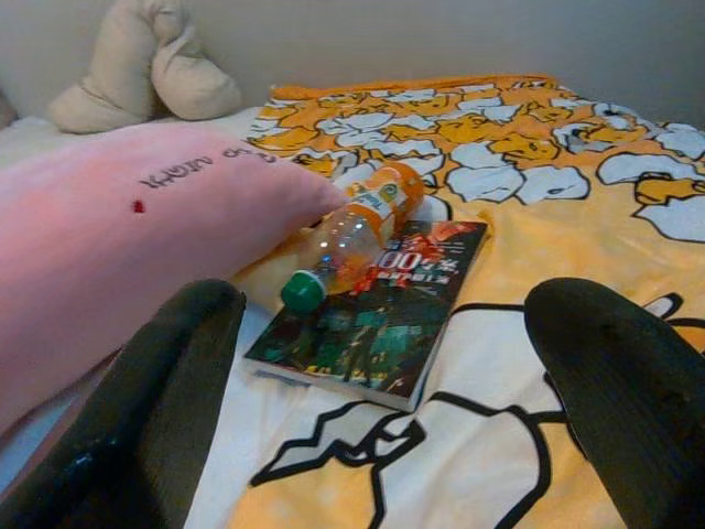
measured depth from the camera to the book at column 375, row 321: 13.0 in
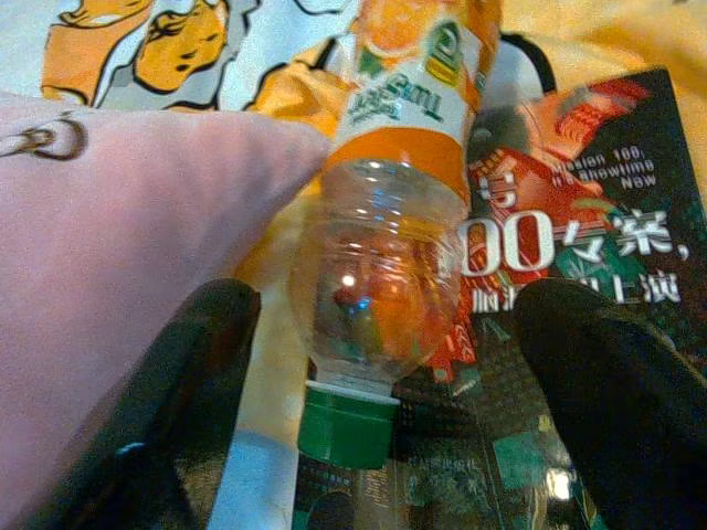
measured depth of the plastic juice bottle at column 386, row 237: 5.3 in
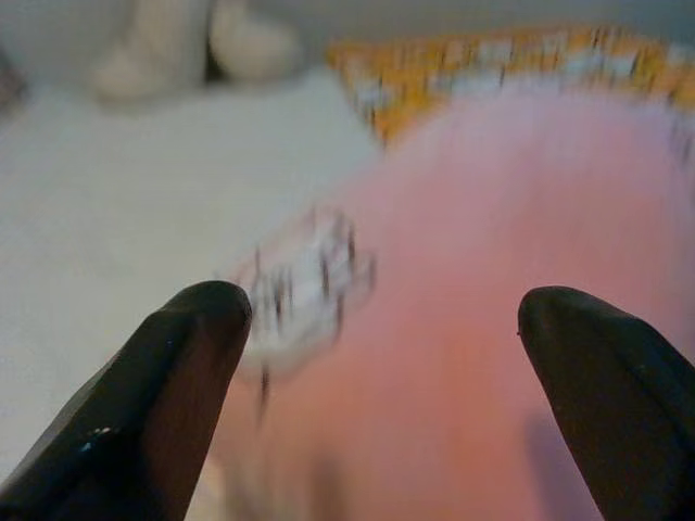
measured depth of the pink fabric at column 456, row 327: 6.5 in
